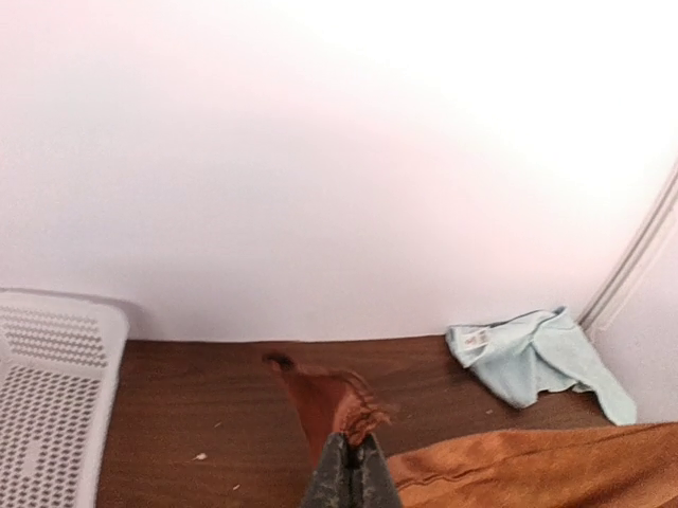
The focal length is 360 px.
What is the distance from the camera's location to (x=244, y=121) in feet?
1.039

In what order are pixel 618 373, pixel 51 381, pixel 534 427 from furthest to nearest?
pixel 618 373 → pixel 534 427 → pixel 51 381

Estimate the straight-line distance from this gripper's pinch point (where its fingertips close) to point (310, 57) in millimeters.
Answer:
318

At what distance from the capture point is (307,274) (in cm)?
45.3

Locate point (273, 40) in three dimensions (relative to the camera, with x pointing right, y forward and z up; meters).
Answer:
(-0.067, 0.275, 0.203)

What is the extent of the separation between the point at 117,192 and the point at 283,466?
36.4cm

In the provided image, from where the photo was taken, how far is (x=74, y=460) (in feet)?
0.947

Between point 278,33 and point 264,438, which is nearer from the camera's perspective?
point 278,33

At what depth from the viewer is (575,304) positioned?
2.178ft

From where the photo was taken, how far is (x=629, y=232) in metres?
0.554

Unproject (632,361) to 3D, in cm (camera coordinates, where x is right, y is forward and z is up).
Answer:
(60.6, 57.2, -20.6)

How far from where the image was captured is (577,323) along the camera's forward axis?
70.7 cm

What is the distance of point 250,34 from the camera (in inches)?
10.47

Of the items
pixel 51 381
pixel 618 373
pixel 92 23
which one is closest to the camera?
pixel 92 23

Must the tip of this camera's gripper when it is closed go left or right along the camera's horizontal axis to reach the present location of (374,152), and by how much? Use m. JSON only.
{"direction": "right", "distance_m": 0.027}

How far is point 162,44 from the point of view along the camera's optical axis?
25.0 cm

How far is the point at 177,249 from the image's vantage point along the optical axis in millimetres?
386

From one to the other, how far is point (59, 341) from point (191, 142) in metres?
0.316

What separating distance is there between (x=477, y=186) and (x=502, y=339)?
278mm

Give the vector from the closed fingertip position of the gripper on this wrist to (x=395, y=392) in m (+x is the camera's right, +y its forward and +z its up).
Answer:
(0.068, 0.397, -0.131)

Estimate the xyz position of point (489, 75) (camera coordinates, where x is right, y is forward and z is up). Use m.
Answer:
(0.155, 0.332, 0.207)

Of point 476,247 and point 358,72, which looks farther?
point 476,247

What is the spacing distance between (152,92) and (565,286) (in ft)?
2.377

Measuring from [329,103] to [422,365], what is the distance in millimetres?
406

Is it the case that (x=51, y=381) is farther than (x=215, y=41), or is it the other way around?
(x=51, y=381)

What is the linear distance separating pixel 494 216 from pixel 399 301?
0.184m

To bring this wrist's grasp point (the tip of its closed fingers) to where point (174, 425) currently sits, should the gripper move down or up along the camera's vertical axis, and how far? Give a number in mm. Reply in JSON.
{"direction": "down", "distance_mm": 146}
